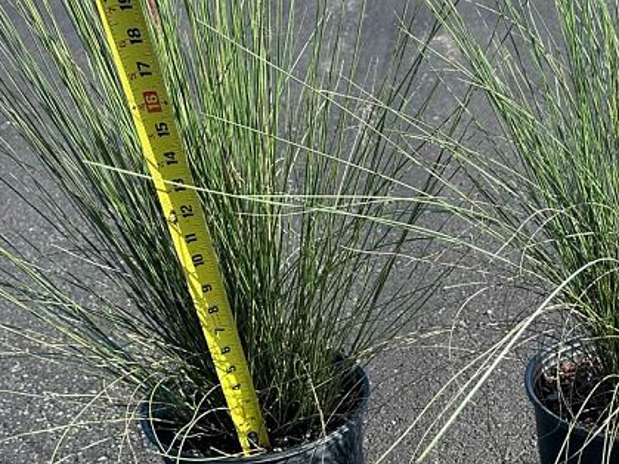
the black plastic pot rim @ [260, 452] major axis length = 5.9 inches
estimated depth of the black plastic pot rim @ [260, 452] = 40.2 inches
